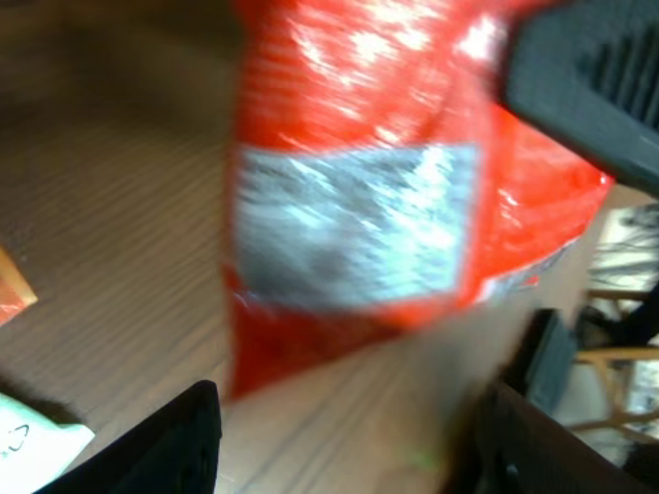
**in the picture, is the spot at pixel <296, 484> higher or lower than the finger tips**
Lower.

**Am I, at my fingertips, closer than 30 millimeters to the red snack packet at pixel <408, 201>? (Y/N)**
N.

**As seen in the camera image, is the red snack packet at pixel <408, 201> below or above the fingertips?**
Above.

